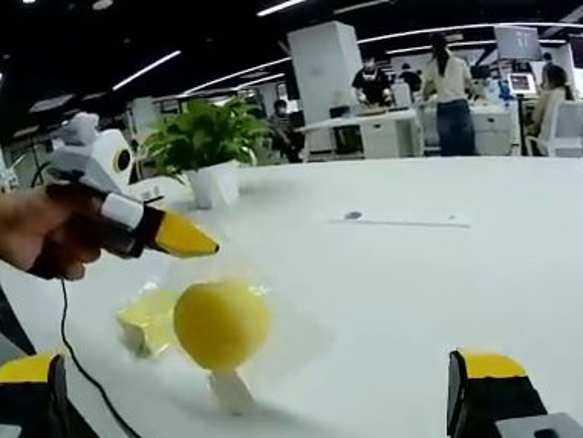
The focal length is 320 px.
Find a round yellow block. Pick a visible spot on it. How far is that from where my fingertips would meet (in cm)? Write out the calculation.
Where the fingertips would meet: pixel (284, 349), depth ≈ 12.8 cm
Round yellow block: pixel (219, 314), depth ≈ 22.5 cm
Forward = object depth - fingertip depth = 22.5 - 12.8 = 9.7 cm
Right of the fingertips ≈ -3.9 cm
Down from the fingertips ≈ 1.5 cm
Total distance = √(forward² + right² + down²) = √(9.7² + (-3.9)² + 1.5²) = 10.6 cm
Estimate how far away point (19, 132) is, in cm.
460.1
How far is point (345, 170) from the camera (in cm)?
120.1
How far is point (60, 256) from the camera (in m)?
0.26
